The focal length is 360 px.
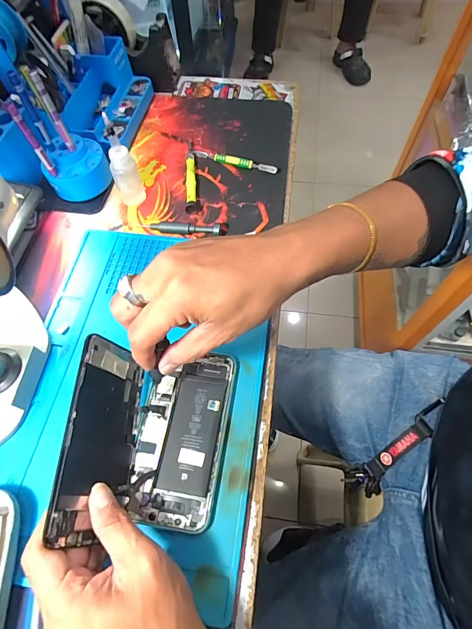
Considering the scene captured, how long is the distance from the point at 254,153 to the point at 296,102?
14.4 centimetres

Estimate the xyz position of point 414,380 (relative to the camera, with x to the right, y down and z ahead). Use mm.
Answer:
(238, 87, 475)

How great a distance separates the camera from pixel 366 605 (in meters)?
0.404

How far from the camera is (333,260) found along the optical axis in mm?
257

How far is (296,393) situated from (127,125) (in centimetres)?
43.3

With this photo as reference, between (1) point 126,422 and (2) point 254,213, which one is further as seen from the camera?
(2) point 254,213

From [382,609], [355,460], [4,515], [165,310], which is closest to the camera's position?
[165,310]

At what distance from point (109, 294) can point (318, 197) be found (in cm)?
123.5

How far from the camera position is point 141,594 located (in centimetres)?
21.0

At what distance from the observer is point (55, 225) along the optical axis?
436 millimetres

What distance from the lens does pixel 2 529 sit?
27.3cm

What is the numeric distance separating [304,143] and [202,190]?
4.637 ft

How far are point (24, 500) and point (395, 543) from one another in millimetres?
394

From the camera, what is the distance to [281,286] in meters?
0.237

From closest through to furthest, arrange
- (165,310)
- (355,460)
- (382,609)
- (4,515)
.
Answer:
(165,310) → (4,515) → (382,609) → (355,460)

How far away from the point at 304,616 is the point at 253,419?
28.1 centimetres

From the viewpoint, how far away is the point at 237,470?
30.3 centimetres

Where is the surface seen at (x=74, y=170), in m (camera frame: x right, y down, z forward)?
(-0.190, -0.169, 0.418)

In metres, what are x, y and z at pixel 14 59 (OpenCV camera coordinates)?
(-0.246, -0.283, 0.396)

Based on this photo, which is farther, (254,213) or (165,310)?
(254,213)

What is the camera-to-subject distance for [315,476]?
0.945 metres

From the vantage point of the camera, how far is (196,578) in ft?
0.871

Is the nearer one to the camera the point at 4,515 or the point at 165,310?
the point at 165,310
